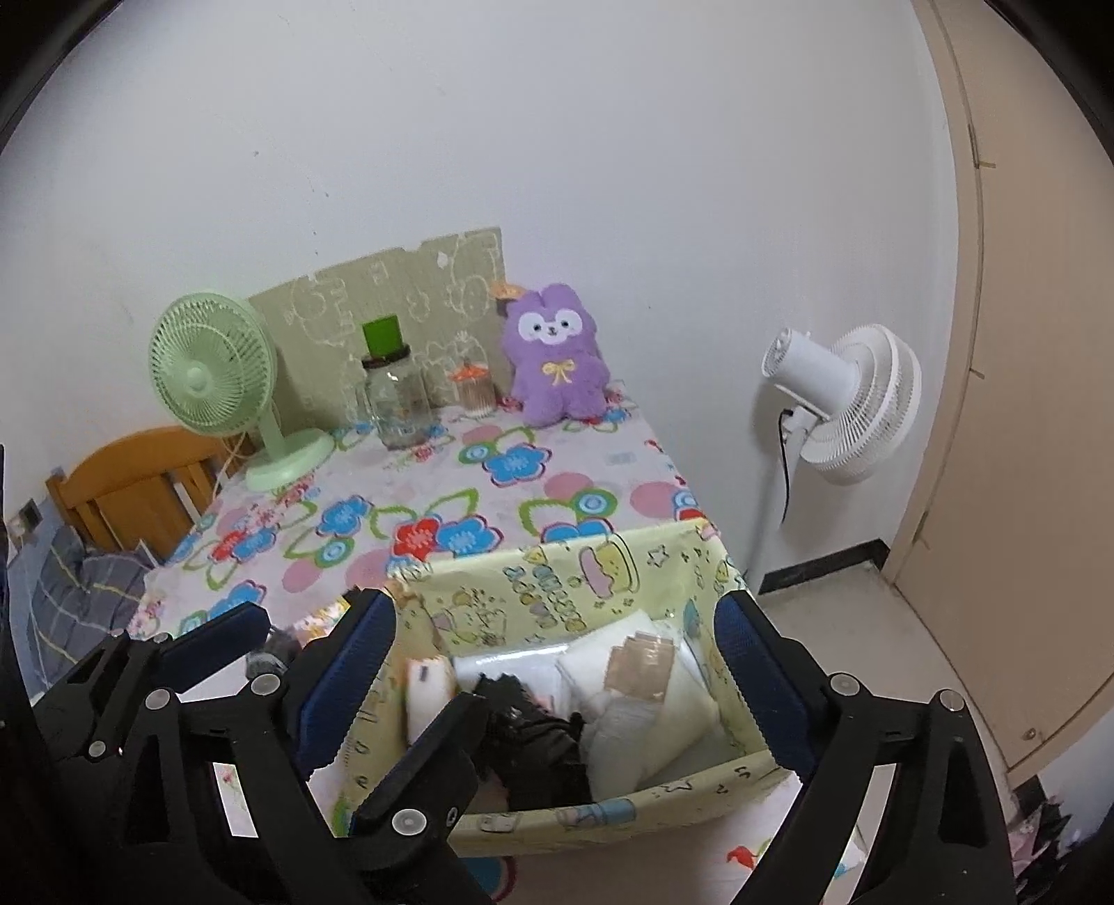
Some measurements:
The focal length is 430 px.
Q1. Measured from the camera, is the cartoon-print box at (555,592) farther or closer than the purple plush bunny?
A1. Closer.

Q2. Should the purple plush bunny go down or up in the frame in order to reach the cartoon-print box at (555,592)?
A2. Down.

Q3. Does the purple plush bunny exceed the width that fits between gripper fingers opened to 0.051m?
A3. Yes.

